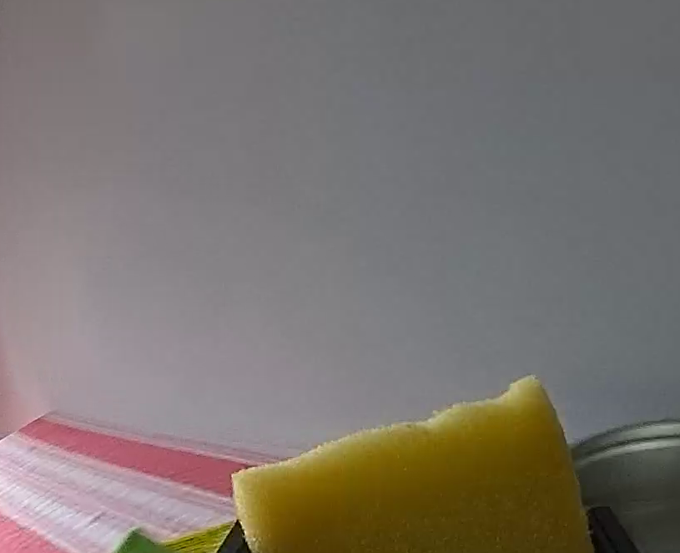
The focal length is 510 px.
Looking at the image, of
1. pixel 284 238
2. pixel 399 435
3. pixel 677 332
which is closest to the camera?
pixel 399 435

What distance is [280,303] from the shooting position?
0.49 meters

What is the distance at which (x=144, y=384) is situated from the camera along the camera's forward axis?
0.60 metres

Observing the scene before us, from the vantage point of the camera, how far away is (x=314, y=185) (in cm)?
45.5

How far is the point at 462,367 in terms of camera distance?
422 mm

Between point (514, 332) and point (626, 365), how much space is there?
0.314ft

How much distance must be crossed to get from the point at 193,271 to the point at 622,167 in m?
0.42

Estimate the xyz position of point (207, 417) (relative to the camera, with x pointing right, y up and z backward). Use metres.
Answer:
(-0.156, -0.156, -0.568)

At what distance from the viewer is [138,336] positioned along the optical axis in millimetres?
594

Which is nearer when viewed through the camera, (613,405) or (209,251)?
(613,405)

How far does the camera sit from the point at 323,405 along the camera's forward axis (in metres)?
0.49

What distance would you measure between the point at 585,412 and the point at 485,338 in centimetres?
10.5

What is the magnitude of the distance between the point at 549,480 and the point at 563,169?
325mm

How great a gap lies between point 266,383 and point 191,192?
0.695ft

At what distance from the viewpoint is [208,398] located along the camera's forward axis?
56.0 centimetres

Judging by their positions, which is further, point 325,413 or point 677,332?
point 325,413

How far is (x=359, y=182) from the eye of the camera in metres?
0.44

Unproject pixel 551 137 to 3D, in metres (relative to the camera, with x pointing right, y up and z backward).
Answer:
(0.155, 0.111, -0.360)

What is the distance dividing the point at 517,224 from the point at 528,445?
31.8cm

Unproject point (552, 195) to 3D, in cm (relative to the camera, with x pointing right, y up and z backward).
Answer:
(15.8, 6.6, -36.7)

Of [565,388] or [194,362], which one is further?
[194,362]

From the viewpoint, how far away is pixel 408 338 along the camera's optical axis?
1.440 ft

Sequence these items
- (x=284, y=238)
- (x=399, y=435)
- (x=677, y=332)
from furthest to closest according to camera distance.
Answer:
(x=284, y=238)
(x=677, y=332)
(x=399, y=435)
